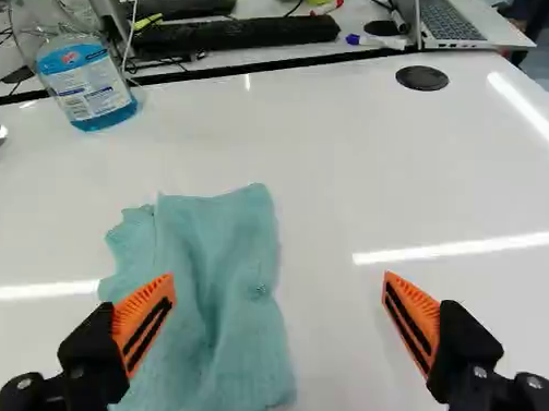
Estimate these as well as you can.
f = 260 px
In three-dimensional space, how far apart are the surface at (478, 40) and the surface at (345, 84) (metres)?
Answer:
0.293
the surface at (345, 84) vs the surface at (391, 322), which is further away
Answer:
surface at (345, 84)
Distance from the surface at (391, 322) to the surface at (491, 128) (metres)?
Answer:
0.351
Which sits further from the lens, the surface at (240, 366) or the surface at (230, 250)?
Answer:
surface at (230, 250)
Tell me which of the surface at (542, 230) and the surface at (478, 40) is more distant from the lens.
Answer:
surface at (478, 40)
What depth does the camera see the surface at (491, 128) at (metres)?
Answer:
0.392
